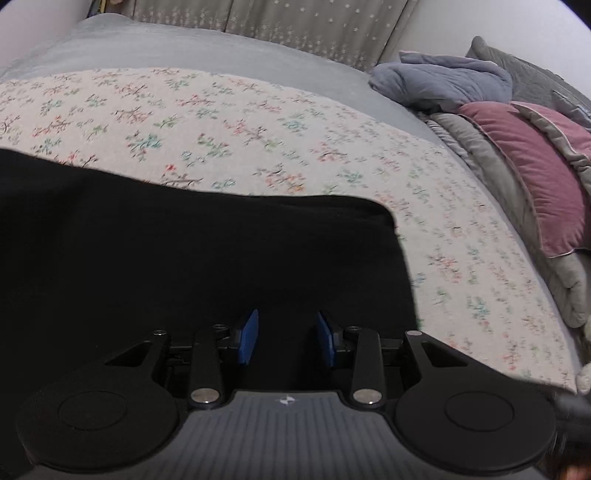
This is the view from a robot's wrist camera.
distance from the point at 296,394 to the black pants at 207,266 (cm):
10
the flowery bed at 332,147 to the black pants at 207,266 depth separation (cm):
18
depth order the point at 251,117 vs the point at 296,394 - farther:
point at 251,117
